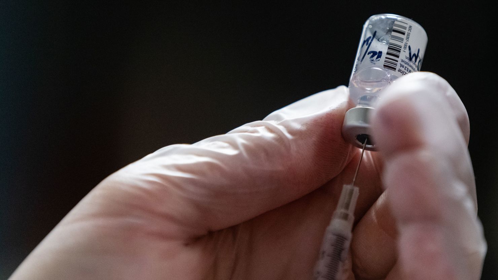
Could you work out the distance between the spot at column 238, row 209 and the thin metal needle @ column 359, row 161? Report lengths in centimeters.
3 centimeters
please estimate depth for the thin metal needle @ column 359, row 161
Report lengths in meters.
0.10 meters
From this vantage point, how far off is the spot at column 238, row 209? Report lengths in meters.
0.10 meters
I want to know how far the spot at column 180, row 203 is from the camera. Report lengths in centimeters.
10 centimeters
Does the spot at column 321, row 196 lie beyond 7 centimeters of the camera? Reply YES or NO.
YES
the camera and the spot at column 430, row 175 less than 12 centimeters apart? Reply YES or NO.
YES
